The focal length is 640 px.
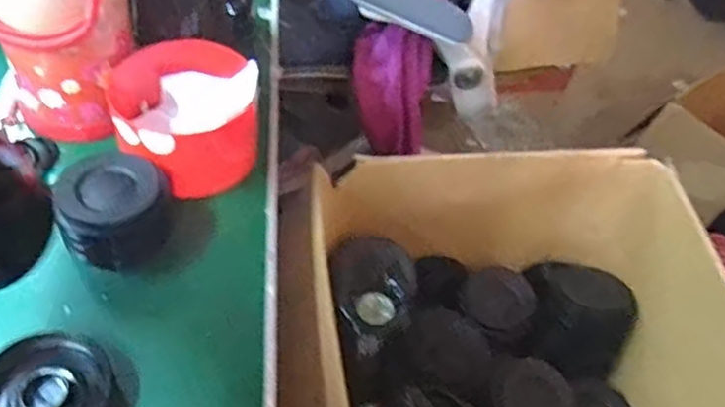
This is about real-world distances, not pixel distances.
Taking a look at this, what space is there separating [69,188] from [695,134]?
1500mm

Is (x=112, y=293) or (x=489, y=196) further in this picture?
(x=489, y=196)

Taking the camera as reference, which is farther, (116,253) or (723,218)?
(723,218)

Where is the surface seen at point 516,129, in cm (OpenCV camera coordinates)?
(46.5, -21.8, 204.9)

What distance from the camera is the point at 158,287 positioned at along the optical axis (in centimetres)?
69.5

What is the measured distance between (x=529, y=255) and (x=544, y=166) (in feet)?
0.67

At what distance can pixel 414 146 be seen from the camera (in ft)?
4.41

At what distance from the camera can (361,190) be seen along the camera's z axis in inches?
35.92

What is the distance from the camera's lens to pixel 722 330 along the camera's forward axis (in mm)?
982

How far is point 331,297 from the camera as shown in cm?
72.0

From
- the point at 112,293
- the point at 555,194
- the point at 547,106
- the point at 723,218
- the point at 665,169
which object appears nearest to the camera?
the point at 112,293

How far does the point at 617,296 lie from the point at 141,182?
30.11 inches

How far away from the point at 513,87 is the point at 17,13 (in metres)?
1.72

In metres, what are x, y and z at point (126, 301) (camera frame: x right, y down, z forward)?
(-0.259, 0.107, 0.673)

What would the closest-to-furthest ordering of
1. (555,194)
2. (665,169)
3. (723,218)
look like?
(665,169) → (555,194) → (723,218)

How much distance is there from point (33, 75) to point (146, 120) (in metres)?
0.14

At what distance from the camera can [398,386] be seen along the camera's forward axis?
2.629 ft

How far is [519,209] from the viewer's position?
1.06 metres

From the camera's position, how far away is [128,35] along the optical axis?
79.0 cm

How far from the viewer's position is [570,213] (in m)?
1.05

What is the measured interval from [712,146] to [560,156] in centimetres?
88.1

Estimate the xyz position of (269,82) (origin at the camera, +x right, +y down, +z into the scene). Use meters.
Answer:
(-0.137, -0.173, 0.943)

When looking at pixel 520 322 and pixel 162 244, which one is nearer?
pixel 162 244
